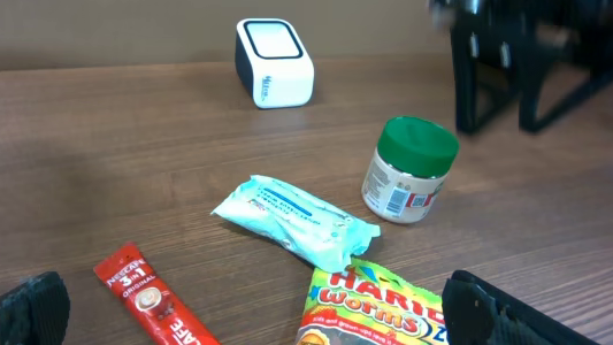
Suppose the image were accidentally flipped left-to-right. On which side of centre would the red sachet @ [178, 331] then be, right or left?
right
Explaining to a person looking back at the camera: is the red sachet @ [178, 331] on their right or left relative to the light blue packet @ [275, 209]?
right
